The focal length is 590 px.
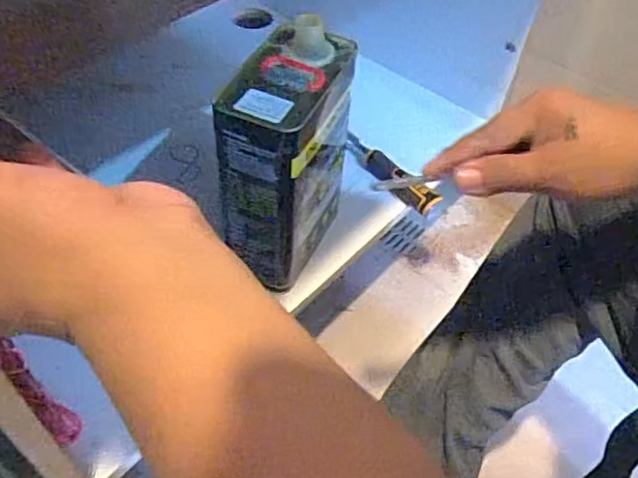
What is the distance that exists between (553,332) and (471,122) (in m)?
0.500

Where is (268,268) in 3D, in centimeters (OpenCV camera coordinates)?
(-5.7, 3.4, 67.4)

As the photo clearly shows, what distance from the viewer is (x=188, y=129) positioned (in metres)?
0.886

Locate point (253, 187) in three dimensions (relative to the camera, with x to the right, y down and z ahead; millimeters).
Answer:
(-65, -51, 593)

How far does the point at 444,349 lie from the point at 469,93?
0.489 metres

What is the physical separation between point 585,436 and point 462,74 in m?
0.568

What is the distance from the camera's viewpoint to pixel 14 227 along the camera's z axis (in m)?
0.192

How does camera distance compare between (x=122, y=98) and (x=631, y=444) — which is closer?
(x=631, y=444)

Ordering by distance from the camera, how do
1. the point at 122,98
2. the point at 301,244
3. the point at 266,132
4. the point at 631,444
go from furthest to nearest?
1. the point at 122,98
2. the point at 301,244
3. the point at 266,132
4. the point at 631,444

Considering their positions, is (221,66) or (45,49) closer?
(45,49)

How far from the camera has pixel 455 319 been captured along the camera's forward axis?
0.662 meters

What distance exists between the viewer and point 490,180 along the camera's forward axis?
0.378 m

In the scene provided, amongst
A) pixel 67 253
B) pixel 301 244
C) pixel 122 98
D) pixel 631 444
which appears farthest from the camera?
pixel 122 98

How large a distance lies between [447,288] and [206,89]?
47.5 centimetres

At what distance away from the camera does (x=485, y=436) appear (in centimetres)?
62.6

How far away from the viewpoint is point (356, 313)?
0.904 metres

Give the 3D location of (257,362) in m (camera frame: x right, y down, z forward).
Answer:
(-0.019, 0.038, 0.180)

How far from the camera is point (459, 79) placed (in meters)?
0.933

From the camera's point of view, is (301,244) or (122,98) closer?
(301,244)

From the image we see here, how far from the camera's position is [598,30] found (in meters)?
0.770

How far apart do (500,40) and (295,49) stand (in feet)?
1.320

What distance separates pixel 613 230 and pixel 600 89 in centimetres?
40.5

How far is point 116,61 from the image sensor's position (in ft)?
2.548
